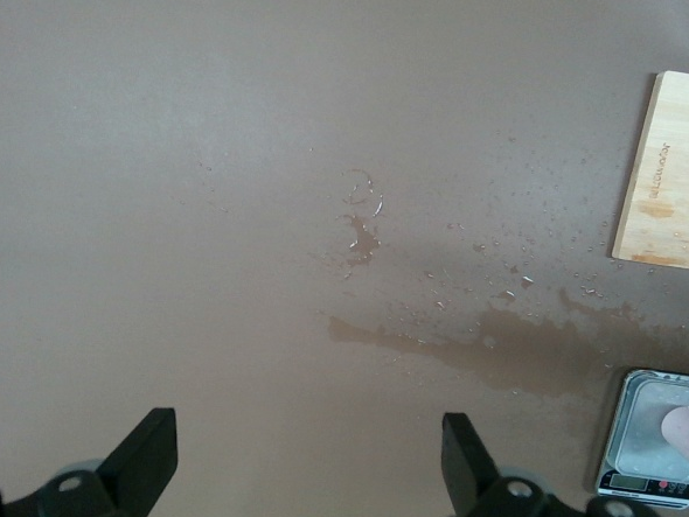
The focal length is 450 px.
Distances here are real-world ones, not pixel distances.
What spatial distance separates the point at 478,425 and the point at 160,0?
0.703 meters

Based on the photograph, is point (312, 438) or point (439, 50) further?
point (312, 438)

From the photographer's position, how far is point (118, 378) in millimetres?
625

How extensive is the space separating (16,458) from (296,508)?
0.411 m

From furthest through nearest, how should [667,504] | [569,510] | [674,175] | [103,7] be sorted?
[667,504]
[674,175]
[103,7]
[569,510]

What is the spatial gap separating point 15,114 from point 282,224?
1.186 feet

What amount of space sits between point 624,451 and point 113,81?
2.751 ft

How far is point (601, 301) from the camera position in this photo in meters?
0.627

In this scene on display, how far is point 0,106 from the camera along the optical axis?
22.15 inches

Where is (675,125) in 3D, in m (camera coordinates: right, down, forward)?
(0.422, -0.170, 0.581)

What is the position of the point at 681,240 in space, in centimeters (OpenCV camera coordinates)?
(44.8, -2.3, 60.4)

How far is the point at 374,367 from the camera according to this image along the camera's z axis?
2.077ft

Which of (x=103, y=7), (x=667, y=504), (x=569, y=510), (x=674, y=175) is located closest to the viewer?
(x=569, y=510)

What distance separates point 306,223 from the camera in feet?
1.963

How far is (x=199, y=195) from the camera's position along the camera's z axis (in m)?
0.588

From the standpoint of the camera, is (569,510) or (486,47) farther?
(486,47)

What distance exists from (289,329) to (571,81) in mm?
490

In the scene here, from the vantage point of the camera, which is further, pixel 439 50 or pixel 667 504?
pixel 667 504

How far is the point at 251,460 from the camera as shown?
0.650 meters

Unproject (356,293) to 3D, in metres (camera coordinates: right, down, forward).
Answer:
(0.016, 0.048, 0.615)

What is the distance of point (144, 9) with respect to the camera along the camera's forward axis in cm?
55.0

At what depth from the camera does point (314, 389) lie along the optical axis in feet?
2.085

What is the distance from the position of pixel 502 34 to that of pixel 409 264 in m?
0.311
